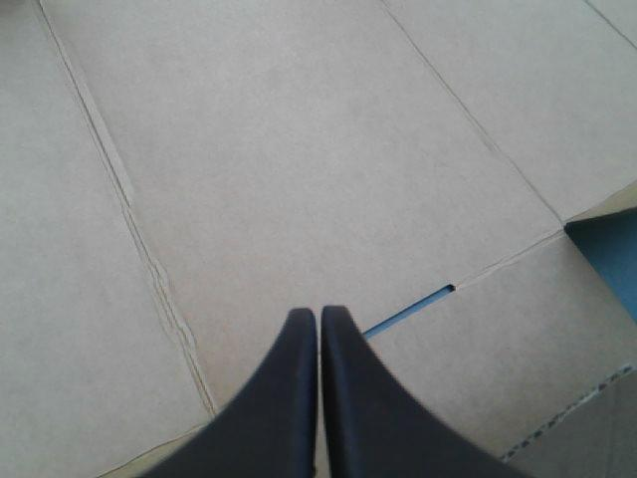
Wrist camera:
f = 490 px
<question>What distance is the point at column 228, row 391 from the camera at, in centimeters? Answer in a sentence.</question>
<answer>The estimated depth of the point at column 228, row 391 from the camera is 21.2 centimeters.</answer>
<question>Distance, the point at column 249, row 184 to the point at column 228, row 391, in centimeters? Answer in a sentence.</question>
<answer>The point at column 249, row 184 and the point at column 228, row 391 sit about 9.9 centimeters from each other.</answer>
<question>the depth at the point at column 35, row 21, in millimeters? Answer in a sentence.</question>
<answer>The depth of the point at column 35, row 21 is 295 millimeters.</answer>
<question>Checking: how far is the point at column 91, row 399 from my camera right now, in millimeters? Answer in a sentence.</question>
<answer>The z-distance from the camera to the point at column 91, row 399 is 212 millimeters.</answer>
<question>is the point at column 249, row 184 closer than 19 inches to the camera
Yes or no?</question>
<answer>yes</answer>
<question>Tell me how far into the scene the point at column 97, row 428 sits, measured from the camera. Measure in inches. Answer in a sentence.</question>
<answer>The distance from the camera to the point at column 97, row 428 is 8.2 inches.</answer>
